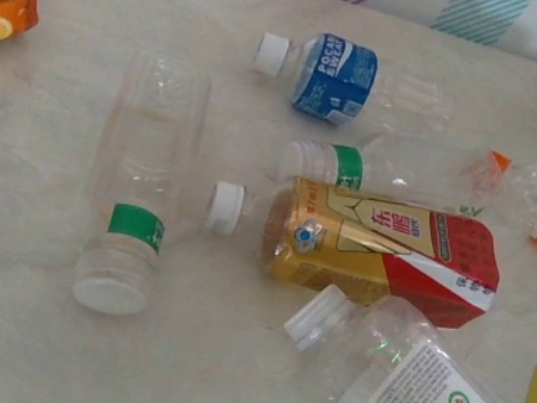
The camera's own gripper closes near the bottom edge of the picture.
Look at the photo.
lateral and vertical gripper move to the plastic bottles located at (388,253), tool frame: Right 82 mm, down 104 mm.
